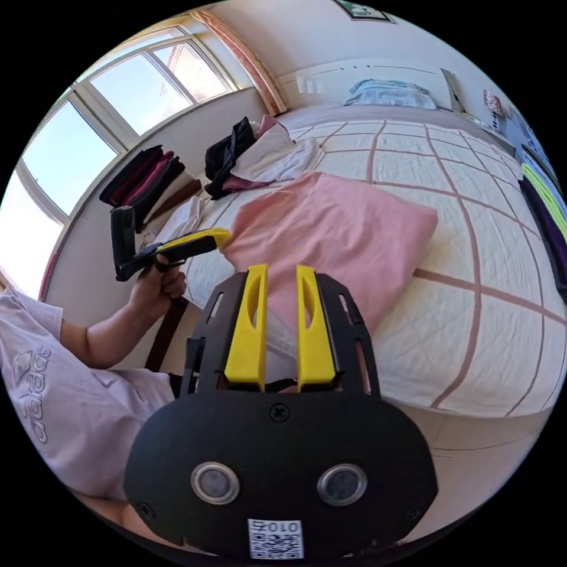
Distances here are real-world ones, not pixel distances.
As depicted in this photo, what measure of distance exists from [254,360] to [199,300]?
364 mm

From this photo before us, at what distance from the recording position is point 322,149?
0.386m

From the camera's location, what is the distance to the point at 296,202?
0.877 feet

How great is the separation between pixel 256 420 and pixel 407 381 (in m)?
0.196

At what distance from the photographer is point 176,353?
1.103 metres

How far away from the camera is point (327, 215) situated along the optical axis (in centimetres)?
22.6

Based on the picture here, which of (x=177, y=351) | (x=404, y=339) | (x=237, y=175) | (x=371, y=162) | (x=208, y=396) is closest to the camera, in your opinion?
(x=208, y=396)

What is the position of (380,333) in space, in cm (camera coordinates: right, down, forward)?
(10.5, 4.8, 15.9)

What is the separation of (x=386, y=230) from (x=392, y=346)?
0.460 feet

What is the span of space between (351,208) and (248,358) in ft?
0.768

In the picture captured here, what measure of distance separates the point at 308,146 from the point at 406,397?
0.610m

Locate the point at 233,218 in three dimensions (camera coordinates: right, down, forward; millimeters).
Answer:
(-125, -172, 370)

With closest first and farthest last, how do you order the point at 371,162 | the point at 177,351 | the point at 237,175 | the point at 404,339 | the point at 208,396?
1. the point at 208,396
2. the point at 404,339
3. the point at 371,162
4. the point at 237,175
5. the point at 177,351

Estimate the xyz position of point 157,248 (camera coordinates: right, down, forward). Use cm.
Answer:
(-17.8, -5.7, 18.9)

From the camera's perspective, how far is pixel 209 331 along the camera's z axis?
0.243 ft

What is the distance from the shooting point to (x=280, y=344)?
0.262 m

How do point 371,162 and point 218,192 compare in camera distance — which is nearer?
point 371,162

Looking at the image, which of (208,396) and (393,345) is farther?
(393,345)

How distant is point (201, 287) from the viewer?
342 millimetres

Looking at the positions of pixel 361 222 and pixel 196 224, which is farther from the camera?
pixel 196 224

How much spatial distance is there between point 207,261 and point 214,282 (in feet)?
0.209

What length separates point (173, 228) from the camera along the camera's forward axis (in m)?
0.451

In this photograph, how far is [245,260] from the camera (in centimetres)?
25.2
